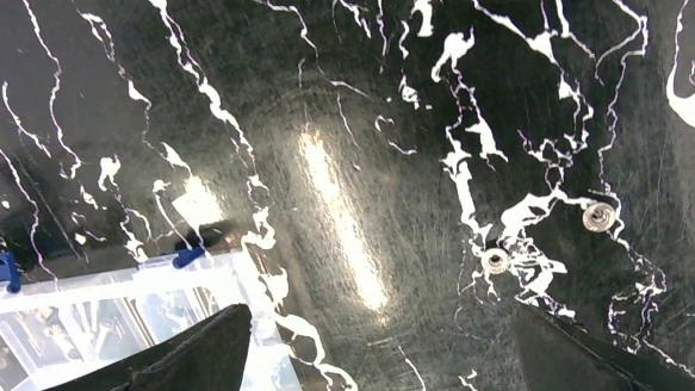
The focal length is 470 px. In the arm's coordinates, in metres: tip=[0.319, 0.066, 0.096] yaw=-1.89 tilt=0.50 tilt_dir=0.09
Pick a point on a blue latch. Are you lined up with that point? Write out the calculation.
Blue latch: pixel (8, 272)
Where the gripper would land: (421, 224)
Gap right in the image ≈ -0.239 m
Gap up in the image ≈ -0.038 m
Image right, in the arm's axes = (cos(yaw), sin(yaw)) = (cos(-1.89), sin(-1.89)) = (-0.314, -0.949)
Image up, in the arm's axes = (-sin(yaw), cos(yaw)) = (0.949, -0.314)
Move = gap right · image right + gap up · image up = -0.239 · (-0.314, -0.949) + (-0.038) · (0.949, -0.314) = (0.039, 0.239) m
New position = tip + move = (0.319, 0.066) + (0.039, 0.239) = (0.358, 0.305) m
Distance to move = √(0.039² + 0.239²) = 0.242 m
Lined up (within 0.02 m)? 0.242 ≥ 0.02, so no
